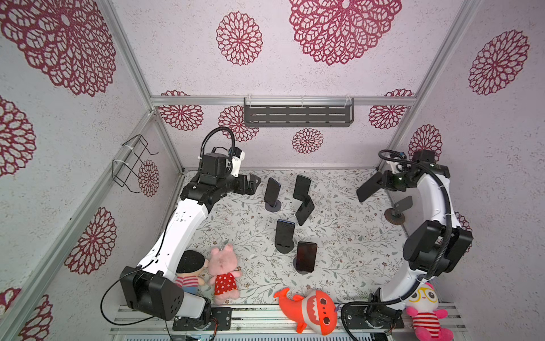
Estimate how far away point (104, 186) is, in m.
0.66
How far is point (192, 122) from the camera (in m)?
1.04
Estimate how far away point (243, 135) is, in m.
1.12
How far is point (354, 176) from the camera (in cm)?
120.7
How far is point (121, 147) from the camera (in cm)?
78.9
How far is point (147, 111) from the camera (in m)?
0.96
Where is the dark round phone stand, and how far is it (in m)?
(303, 272), 0.846 m
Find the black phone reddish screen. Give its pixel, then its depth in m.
(306, 253), 0.790 m
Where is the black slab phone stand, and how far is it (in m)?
(283, 243), 0.889 m
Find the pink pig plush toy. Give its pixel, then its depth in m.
(223, 260), 0.817 m
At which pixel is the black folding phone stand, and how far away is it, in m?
(302, 213), 1.104 m
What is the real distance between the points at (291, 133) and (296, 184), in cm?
28.8
